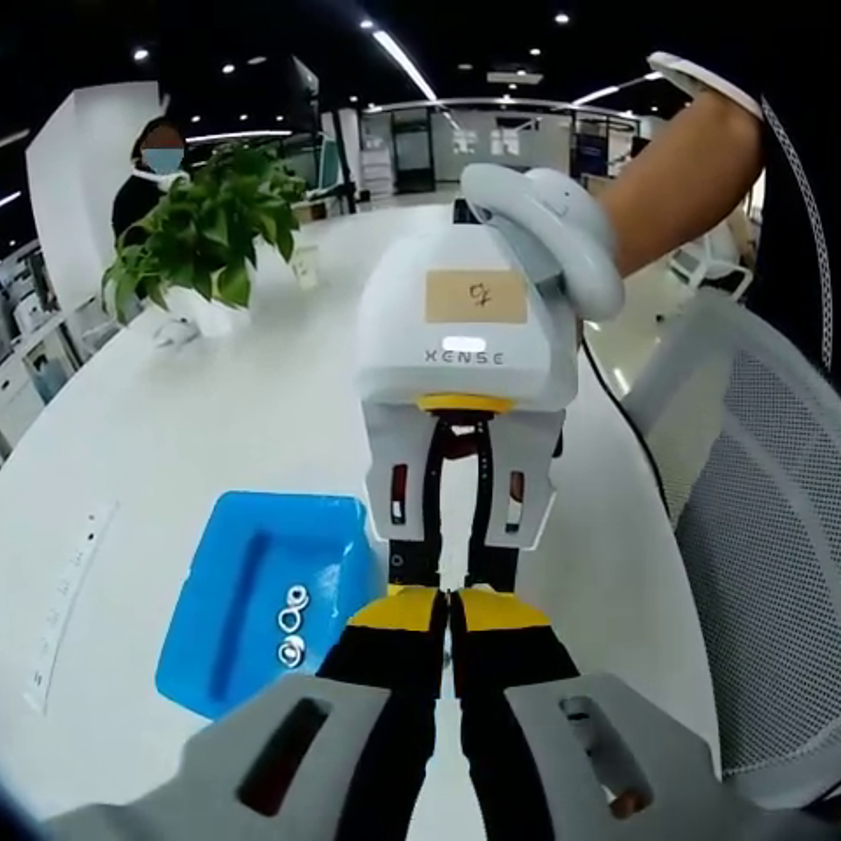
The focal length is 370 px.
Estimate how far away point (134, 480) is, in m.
0.325
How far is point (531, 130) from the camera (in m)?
4.385
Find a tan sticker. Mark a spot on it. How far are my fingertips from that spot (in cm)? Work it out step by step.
Where the fingertips would meet: pixel (455, 596), depth ≈ 11.6 cm
Tan sticker: pixel (486, 296), depth ≈ 9.0 cm
Ahead = object depth − fingertip depth = 9.0 − 11.6 = -2.6 cm
Right of the fingertips ≈ 0.7 cm
Down from the fingertips ≈ -9.1 cm
Total distance = √(ahead² + right² + down²) = √((-2.6)² + 0.7² + (-9.1)²) = 9.5 cm
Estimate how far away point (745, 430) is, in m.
0.245
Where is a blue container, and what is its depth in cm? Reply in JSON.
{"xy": [268, 544], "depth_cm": 26.8}
